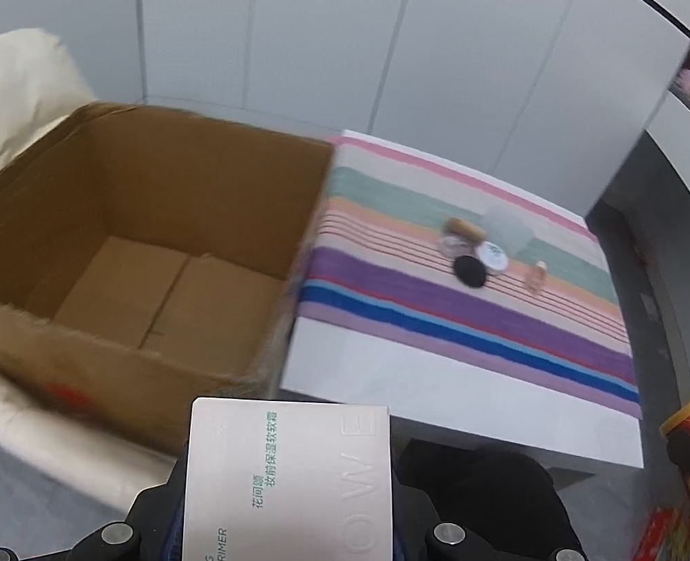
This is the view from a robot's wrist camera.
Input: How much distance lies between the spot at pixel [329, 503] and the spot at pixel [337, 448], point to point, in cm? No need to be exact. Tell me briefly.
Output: About 1 centimeter.
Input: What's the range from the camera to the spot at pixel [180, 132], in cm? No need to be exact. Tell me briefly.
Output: Somewhere near 41 centimeters.
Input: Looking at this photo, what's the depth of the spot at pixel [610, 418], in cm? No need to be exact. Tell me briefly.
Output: It's roughly 51 centimeters from the lens.
